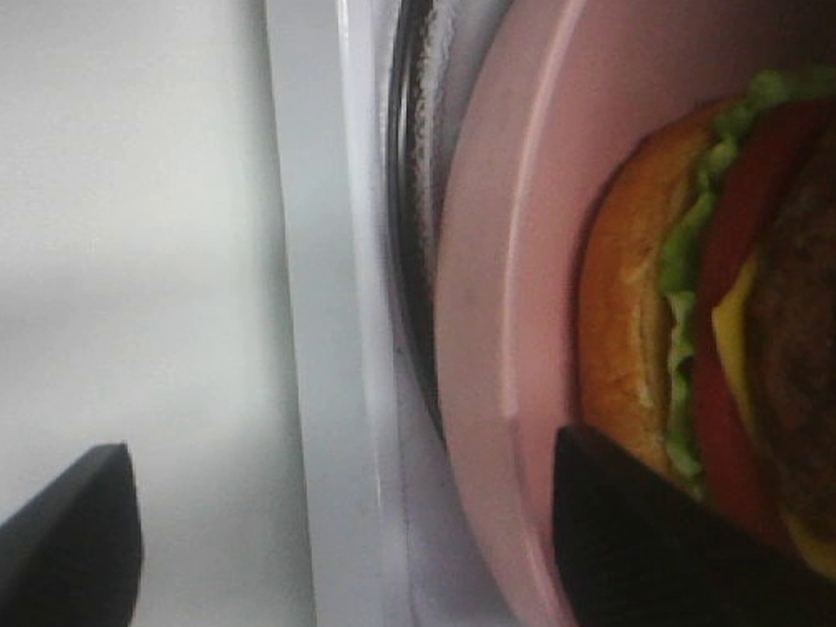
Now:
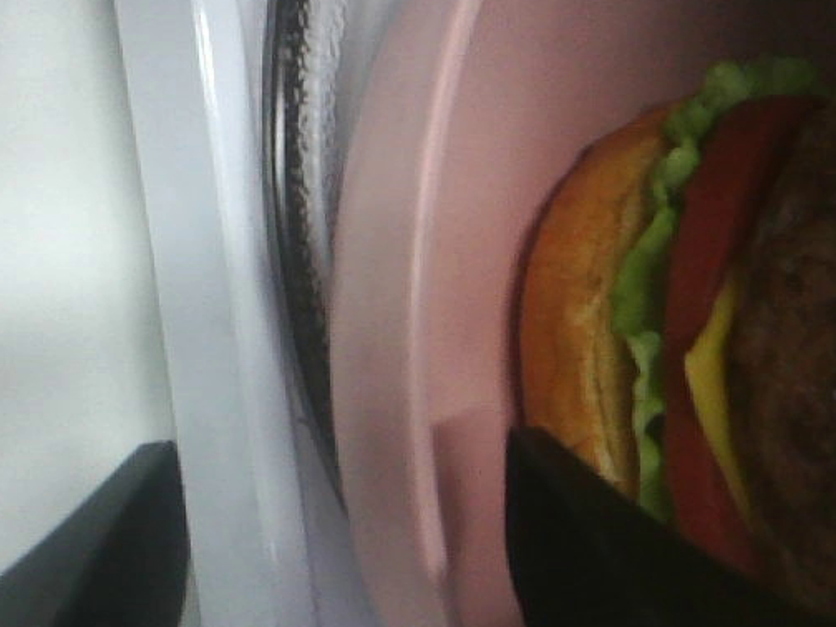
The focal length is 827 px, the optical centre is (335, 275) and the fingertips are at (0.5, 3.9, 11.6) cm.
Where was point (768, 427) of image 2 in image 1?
[774, 366]
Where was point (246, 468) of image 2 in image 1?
[358, 381]
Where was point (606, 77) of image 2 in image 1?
[665, 78]
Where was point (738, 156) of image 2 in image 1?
[769, 151]
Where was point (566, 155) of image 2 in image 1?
[628, 143]
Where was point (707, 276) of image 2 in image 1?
[736, 248]
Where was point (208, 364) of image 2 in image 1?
[330, 300]
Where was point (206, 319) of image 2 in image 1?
[330, 265]
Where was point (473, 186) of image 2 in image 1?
[549, 169]
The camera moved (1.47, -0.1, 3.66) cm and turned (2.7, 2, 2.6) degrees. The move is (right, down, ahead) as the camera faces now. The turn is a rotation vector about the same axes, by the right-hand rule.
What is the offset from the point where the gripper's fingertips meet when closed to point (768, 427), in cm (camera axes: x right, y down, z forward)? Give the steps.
Same point in image 1: (774, 366)
Lens distortion: small
With the camera's turn undone = (774, 366) rotated by (-2.7, -2, -2.6) degrees = (745, 385)
Shift in y = 385 - 427 = -42 px
Pixels from centre = 385 - 275 = 110 px
Depth = (focal length * move down - pixels from centre * move ahead) / shift = (827 * (-0.1) - 110 * 3.66) / (-42) = (-82.7 - 402.6) / (-42) = -485.3 / (-42) = 11.6 cm
Right of the camera = (x - centre x) * depth / focal length = (768 - 335) * 11.6 / 827 = 6.1 cm
Down from the camera = (y - centre y) * depth / focal length = (427 - 275) * 11.6 / 827 = 2.1 cm
Offset = (right, down, depth) - fingertips = (6.1, 2.1, 11.6) - (0.5, 3.9, 11.6) = (5.6, -1.8, 0.0) cm
Would closing now pinch that exact spot? no
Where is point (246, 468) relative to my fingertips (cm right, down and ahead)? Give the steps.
Same point in image 1: (358, 381)
Lens distortion: small
With the camera's turn undone = (358, 381) rotated by (-2.7, -2, -2.6) degrees = (335, 420)
Shift in x = 335 - 246 = 89 px
Pixels from centre = 335 - 335 = 0 px
Depth = (focal length * move right - pixels from centre * move ahead) / shift = (827 * 1.47 - 0 * 3.66) / 89 = (1215.69 - 0) / 89 = 1215.69 / 89 = 13.7 cm
Right of the camera = (x - centre x) * depth / focal length = (246 - 335) * 13.7 / 827 = -1.5 cm
Down from the camera = (y - centre y) * depth / focal length = (468 - 275) * 13.7 / 827 = 3.2 cm
Offset = (right, down, depth) - fingertips = (-1.5, 3.2, 13.7) - (0.5, 3.9, 11.6) = (-2.0, -0.7, 2.1) cm
Would closing now pinch that exact spot? no
